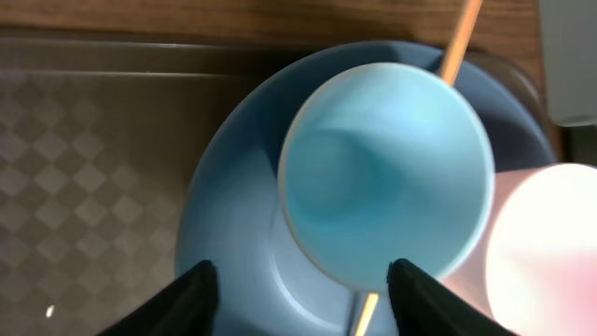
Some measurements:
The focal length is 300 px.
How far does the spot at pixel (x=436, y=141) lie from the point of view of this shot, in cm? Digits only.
11.9
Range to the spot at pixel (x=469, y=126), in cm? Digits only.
10.7
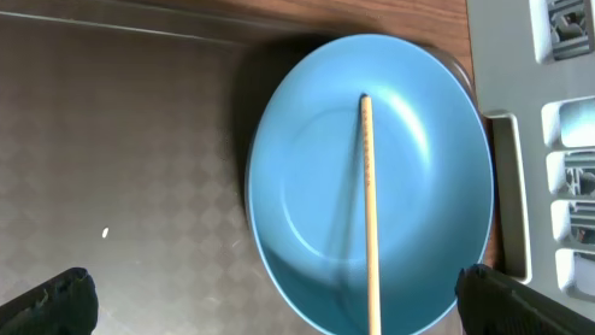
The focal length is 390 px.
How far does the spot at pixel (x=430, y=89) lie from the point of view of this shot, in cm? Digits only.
30.6
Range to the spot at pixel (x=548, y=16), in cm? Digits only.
32.8
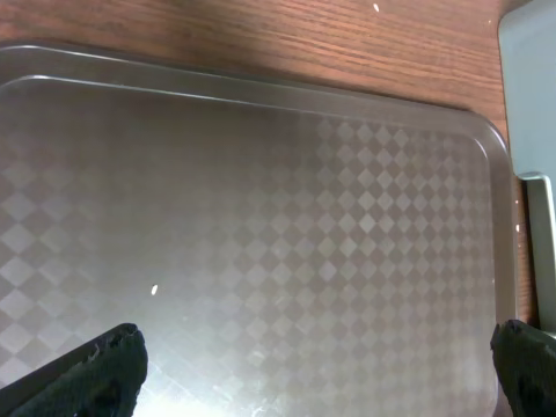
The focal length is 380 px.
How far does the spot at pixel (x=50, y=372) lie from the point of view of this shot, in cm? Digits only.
7.0
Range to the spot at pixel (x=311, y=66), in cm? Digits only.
28.6
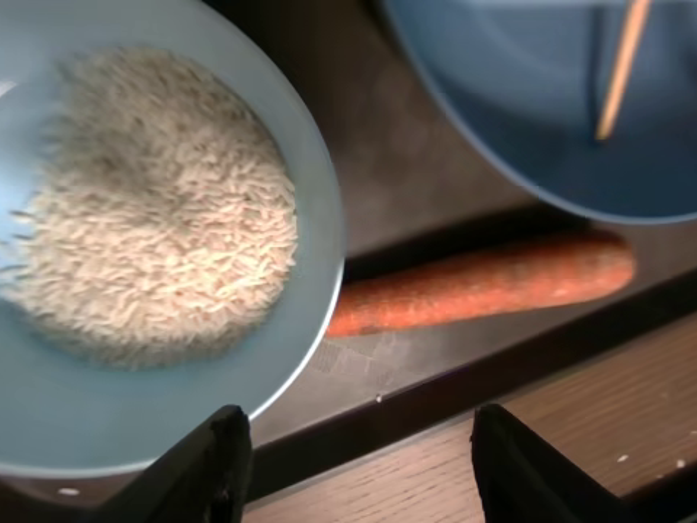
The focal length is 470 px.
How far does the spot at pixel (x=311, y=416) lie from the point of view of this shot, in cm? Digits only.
19.2
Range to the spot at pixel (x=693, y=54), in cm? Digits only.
17.3
